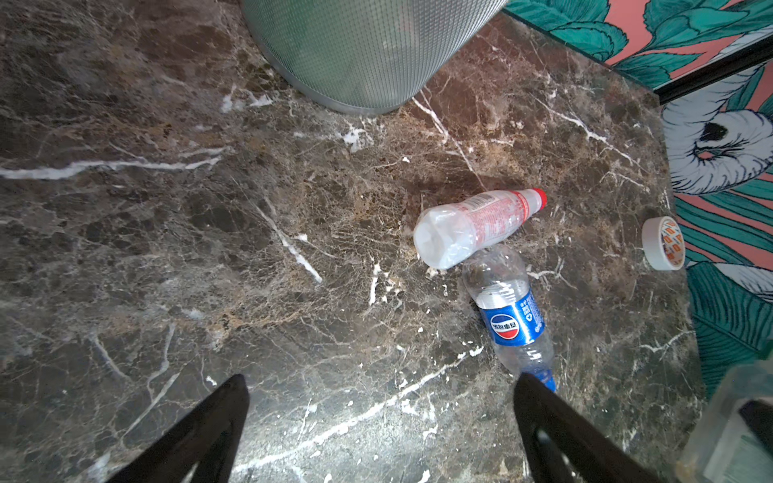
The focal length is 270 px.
Left of the end effector or right of it, where's the bottle near (457, 228)?
right
By how much should the gripper move forward to bring its tips level with the bottle near (457, 228)? (Unit: centimetres)
15.7 centimeters
